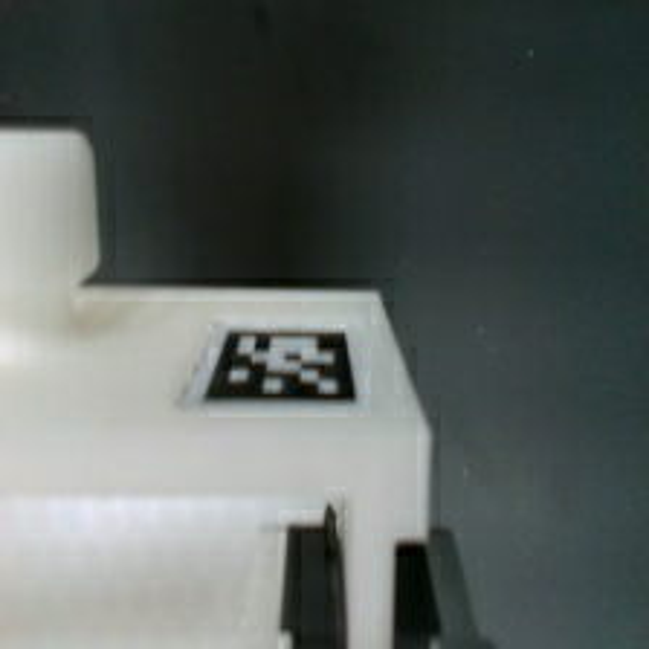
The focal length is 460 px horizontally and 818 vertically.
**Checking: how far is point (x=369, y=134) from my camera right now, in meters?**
0.131m

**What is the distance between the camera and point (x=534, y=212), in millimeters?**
131mm

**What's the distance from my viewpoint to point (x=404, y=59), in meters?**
0.126m

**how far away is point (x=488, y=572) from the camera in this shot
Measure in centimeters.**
15.5cm

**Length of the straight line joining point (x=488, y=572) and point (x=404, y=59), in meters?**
0.099m

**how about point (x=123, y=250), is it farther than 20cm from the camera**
No

